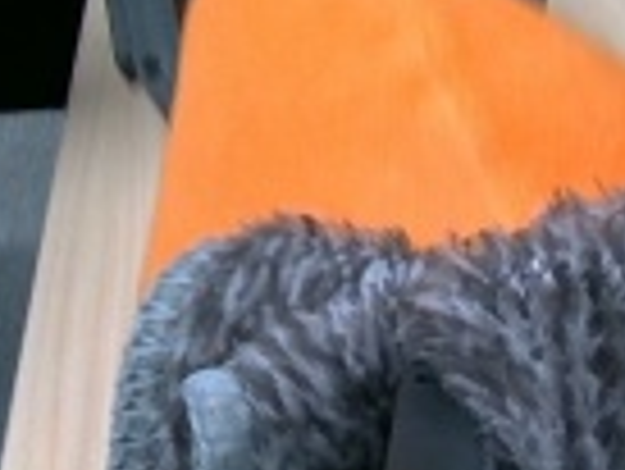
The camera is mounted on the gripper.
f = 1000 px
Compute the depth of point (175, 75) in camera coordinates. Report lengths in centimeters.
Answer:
16.9
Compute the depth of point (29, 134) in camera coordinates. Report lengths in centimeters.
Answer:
172.8
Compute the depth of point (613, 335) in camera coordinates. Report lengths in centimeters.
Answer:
7.9
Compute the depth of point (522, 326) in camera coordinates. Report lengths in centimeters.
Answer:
8.1
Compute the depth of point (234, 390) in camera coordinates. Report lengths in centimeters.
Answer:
8.3
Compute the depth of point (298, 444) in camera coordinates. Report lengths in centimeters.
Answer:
8.2
